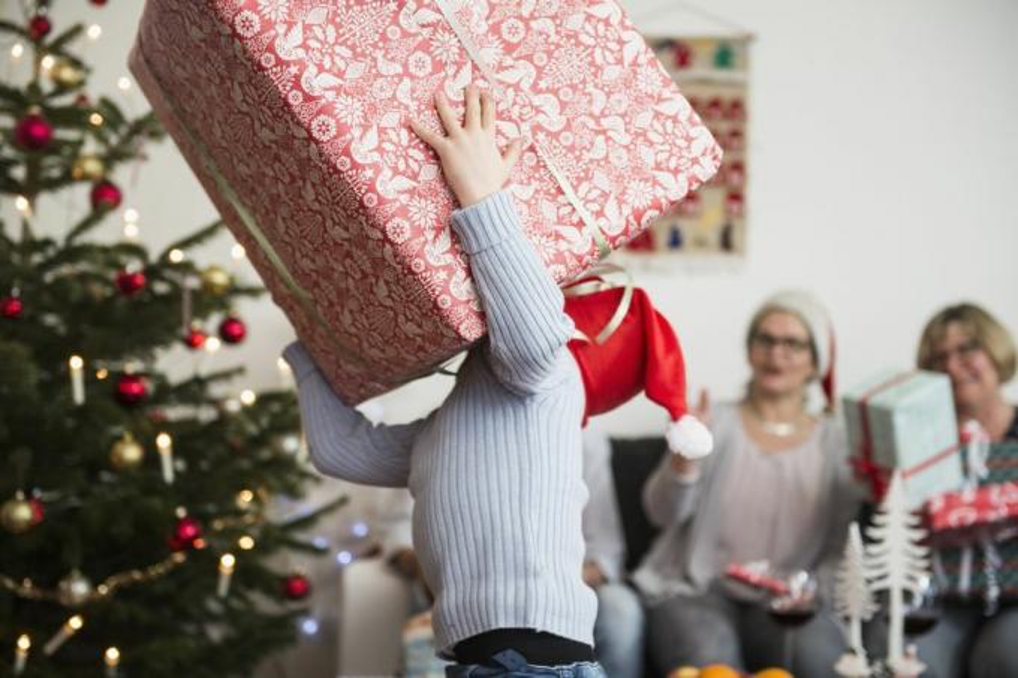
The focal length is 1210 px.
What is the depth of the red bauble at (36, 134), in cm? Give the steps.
Endpoints: (14, 132), (53, 132)
Actual size ≈ 7.9 cm
Size in the image = 53 − 14 = 39 px
Distance = focal length × actual size ÷ size in the image = 1210 × 7.9 ÷ 39 = 245.1 cm
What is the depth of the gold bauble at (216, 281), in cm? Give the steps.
Endpoints: (201, 280), (232, 280)
Actual size ≈ 6.9 cm
Size in the image = 232 − 201 = 31 px
Distance = focal length × actual size ÷ size in the image = 1210 × 6.9 ÷ 31 = 269.3 cm
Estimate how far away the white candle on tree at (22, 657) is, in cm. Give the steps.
Endpoints: (25, 633), (16, 676)
Actual size ≈ 8.8 cm
Size in the image = √((25 − 16)² + (676 − 633)²) = 44 px
Distance = focal length × actual size ÷ size in the image = 1210 × 8.8 ÷ 44 = 242.0 cm
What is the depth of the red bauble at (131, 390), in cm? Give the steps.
Endpoints: (114, 390), (148, 390)
Actual size ≈ 7.0 cm
Size in the image = 148 − 114 = 34 px
Distance = focal length × actual size ÷ size in the image = 1210 × 7.0 ÷ 34 = 249.1 cm
